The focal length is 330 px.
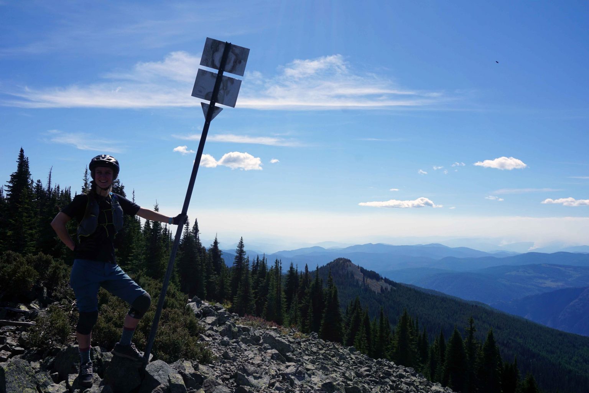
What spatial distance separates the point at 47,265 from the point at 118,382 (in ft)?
21.2

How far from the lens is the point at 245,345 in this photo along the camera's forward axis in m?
11.3

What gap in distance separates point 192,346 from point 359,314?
6812 cm

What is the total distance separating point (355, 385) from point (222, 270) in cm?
5973

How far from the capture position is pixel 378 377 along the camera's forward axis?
16.5m

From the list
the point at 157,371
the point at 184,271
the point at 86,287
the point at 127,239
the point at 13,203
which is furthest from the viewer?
the point at 184,271

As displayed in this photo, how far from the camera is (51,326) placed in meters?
6.68

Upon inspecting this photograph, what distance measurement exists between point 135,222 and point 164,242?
7078 millimetres

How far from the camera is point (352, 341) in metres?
67.7

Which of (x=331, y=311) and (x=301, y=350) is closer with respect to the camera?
(x=301, y=350)

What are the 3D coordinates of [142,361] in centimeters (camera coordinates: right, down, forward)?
(-266, 288, 586)

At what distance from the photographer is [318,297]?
65.8 meters

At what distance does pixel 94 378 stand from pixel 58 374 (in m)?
0.65

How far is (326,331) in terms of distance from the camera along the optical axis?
5638 centimetres

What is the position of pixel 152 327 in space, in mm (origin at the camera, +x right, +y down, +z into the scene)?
(-2537, 2332, 5980)

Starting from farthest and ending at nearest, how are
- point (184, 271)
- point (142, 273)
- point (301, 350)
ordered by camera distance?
point (184, 271), point (142, 273), point (301, 350)

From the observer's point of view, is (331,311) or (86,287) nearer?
(86,287)

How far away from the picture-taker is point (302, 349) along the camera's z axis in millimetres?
15484

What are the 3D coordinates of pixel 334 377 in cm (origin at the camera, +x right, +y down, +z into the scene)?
(141, 645, 1194)

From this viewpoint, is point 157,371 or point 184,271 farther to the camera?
point 184,271

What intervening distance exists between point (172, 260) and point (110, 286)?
1.06 meters

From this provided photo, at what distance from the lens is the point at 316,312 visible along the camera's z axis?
6444 centimetres

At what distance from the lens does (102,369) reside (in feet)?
20.0
